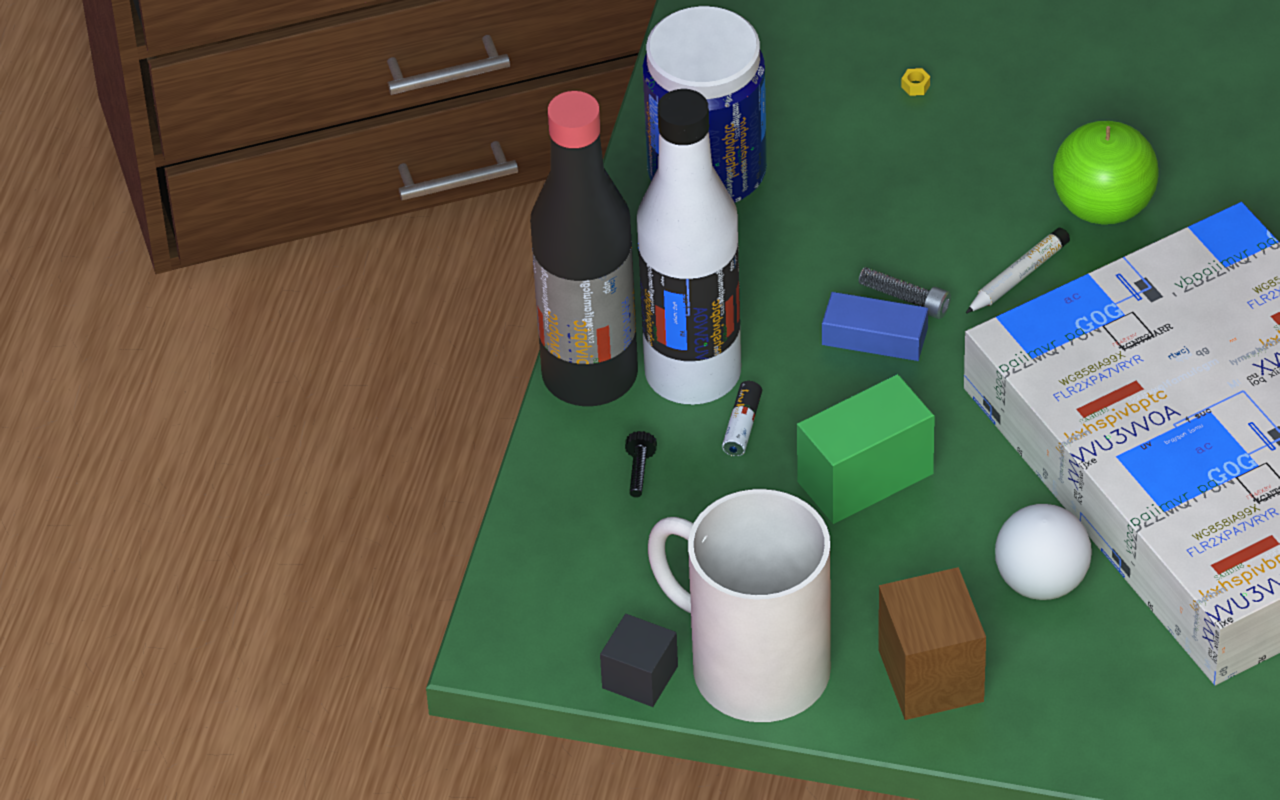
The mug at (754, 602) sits 2.8 m from the camera.
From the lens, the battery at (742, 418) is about 3.0 m away.
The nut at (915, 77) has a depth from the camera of 3.2 m.
